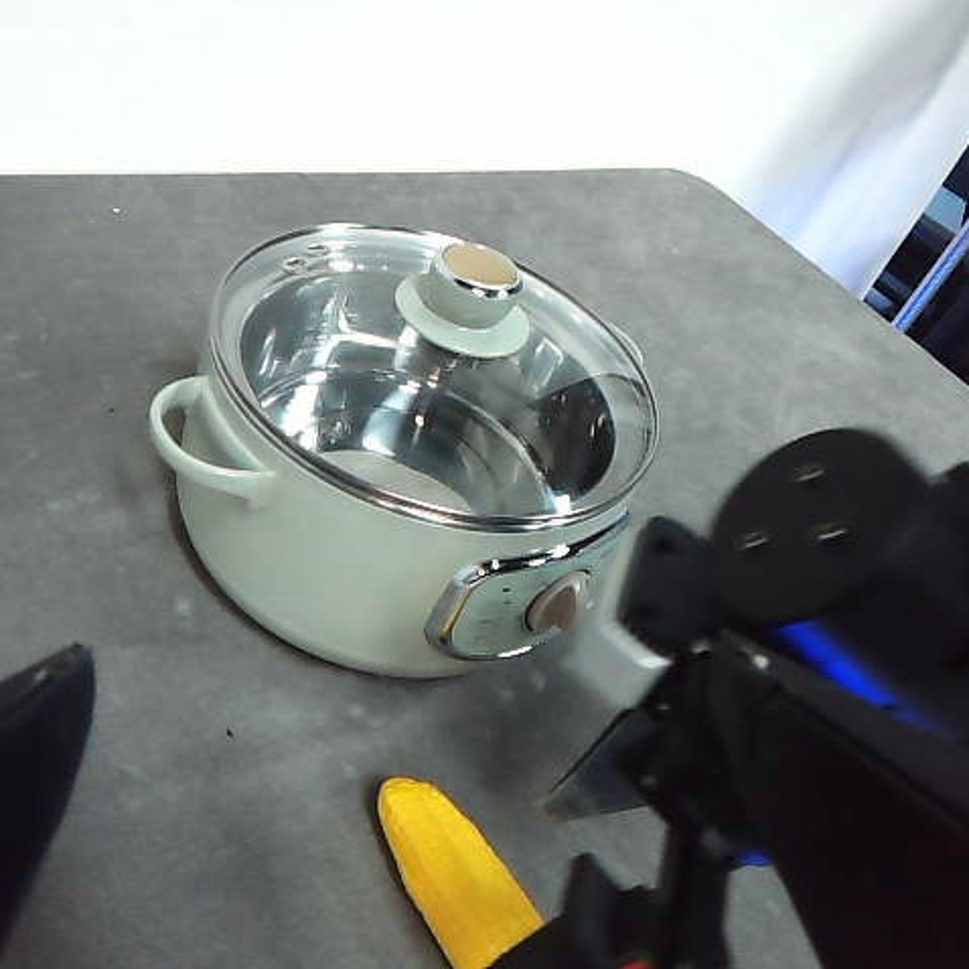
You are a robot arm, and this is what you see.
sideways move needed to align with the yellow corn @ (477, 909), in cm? The left-right offset of the yellow corn @ (477, 909) with respect to the end effector is 2.9 cm right.
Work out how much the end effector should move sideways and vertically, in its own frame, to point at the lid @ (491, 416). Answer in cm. The in-plane displacement from the gripper axis to the lid @ (491, 416) amounts to 5.4 cm right and 8.9 cm down.
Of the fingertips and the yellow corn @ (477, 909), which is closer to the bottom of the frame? The yellow corn @ (477, 909) is closer to the bottom edge than the fingertips.
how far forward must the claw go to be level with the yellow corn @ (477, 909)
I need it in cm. Along the gripper's pointing direction, the yellow corn @ (477, 909) lies ahead of the fingertips by 17.5 cm.
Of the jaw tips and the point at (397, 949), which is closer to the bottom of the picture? The point at (397, 949) is closer to the bottom edge than the jaw tips.
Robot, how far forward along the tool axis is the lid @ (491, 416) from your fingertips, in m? Only counting the approach direction, the lid @ (491, 416) is forward of the fingertip plane by 0.436 m.
